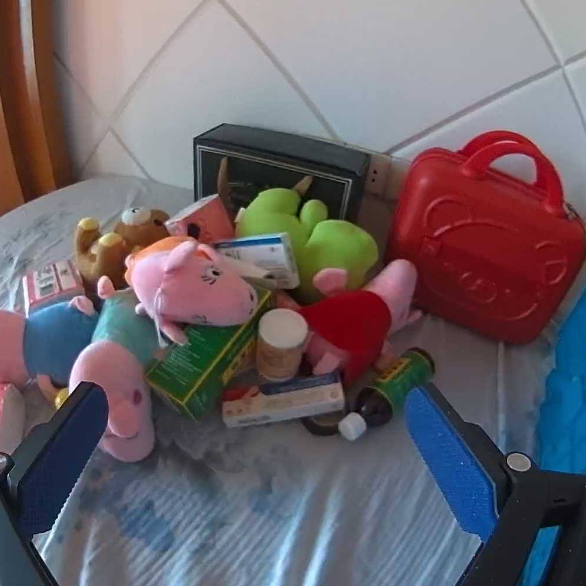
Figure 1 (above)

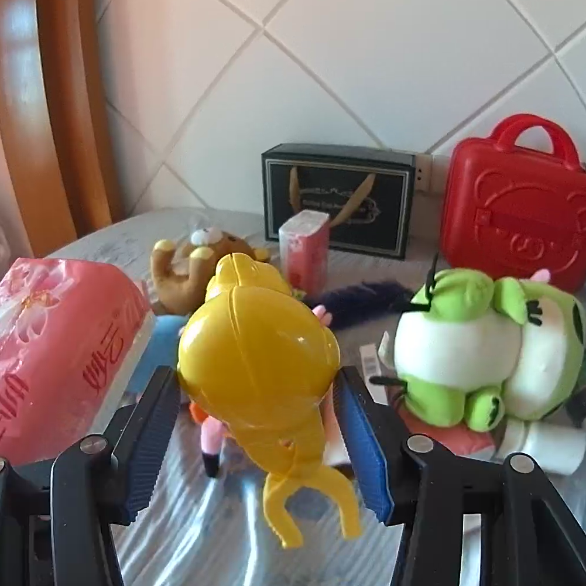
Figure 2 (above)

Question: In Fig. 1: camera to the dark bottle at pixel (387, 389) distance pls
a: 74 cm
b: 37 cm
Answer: b

